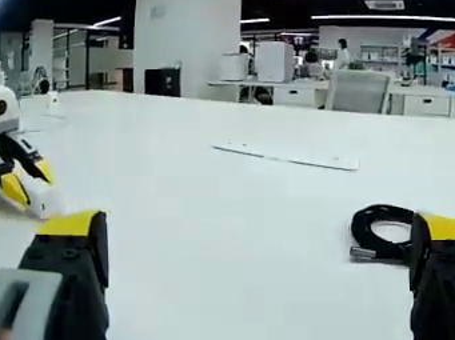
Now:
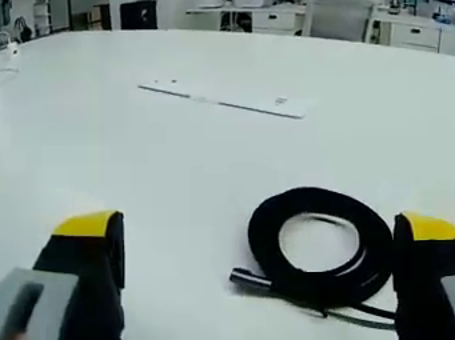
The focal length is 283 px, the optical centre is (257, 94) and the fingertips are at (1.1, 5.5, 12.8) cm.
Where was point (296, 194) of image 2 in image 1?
[375, 208]
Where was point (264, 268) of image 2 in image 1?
[366, 246]
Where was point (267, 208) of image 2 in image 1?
[359, 216]
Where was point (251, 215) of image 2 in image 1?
[351, 220]
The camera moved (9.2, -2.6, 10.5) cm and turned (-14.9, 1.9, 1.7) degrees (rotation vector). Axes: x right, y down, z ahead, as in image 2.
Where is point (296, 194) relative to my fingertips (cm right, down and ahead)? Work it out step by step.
Match in image 1: (375, 208)
Lens distortion: too large to triangulate
Depth ≈ 19.1 cm
Right of the camera ≈ 2.8 cm
Down from the camera ≈ 7.1 cm
Offset = (right, down, depth) - fingertips = (2.8, 7.1, 19.1) - (1.1, 5.5, 12.8) = (1.7, 1.6, 6.3) cm
Between the fingers? no
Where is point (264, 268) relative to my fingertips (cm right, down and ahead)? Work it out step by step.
Match in image 1: (366, 246)
Lens distortion: too large to triangulate
Depth ≈ 13.4 cm
Right of the camera ≈ 0.4 cm
Down from the camera ≈ 9.6 cm
Offset = (right, down, depth) - fingertips = (0.4, 9.6, 13.4) - (1.1, 5.5, 12.8) = (-0.7, 4.1, 0.6) cm
Between the fingers? no
